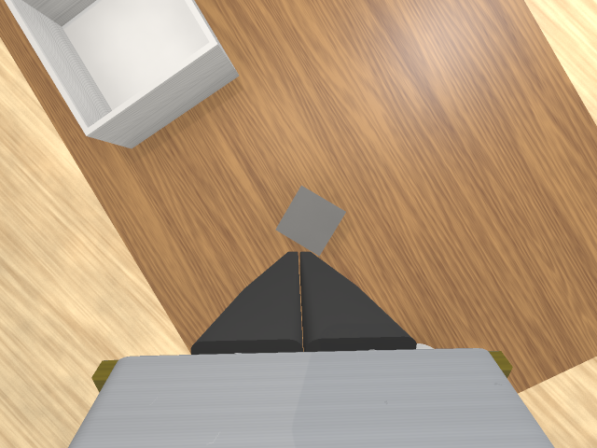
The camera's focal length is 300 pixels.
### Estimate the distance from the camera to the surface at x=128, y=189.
about 0.284 m

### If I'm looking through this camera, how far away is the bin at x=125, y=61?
about 0.272 m

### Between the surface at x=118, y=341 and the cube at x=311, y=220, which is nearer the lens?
the cube at x=311, y=220

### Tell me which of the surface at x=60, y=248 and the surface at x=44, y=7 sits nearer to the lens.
the surface at x=44, y=7

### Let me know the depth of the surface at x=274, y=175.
about 0.270 m

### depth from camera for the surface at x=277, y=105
about 0.266 m

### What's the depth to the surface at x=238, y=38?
about 0.265 m

